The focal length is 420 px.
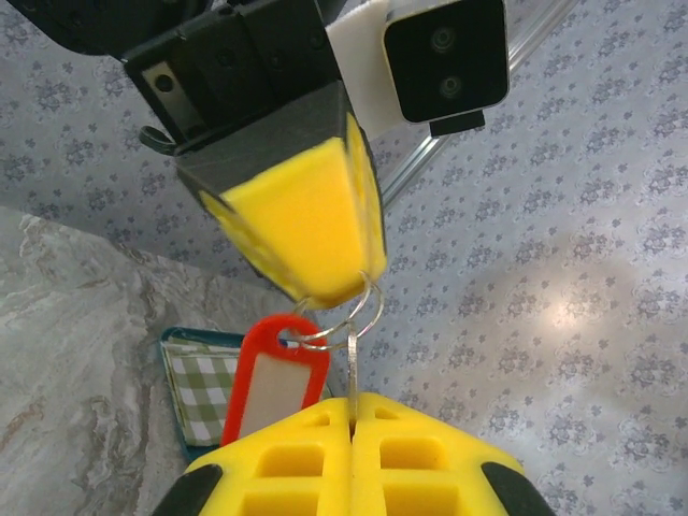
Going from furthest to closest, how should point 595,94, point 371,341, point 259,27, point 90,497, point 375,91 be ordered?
point 371,341
point 595,94
point 90,497
point 375,91
point 259,27

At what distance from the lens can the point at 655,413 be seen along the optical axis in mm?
506

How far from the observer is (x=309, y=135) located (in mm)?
113

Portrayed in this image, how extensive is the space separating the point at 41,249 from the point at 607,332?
78.8 centimetres

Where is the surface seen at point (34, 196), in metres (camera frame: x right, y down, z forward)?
(-0.490, -0.098, 0.656)

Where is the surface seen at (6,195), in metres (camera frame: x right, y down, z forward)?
(-0.521, -0.098, 0.639)

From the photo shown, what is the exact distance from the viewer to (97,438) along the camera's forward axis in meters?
0.445

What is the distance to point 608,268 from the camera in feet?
1.938

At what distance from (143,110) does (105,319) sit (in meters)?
0.317

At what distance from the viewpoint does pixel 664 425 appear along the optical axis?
496mm

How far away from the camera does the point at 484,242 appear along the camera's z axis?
2.426 feet

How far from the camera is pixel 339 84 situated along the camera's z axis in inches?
5.16

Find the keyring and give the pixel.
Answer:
(363,313)

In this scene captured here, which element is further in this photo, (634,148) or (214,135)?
(634,148)

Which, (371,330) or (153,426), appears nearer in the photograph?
(153,426)

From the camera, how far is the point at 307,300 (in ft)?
0.371

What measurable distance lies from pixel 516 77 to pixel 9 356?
895 mm

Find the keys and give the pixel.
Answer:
(280, 378)

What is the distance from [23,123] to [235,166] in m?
0.655
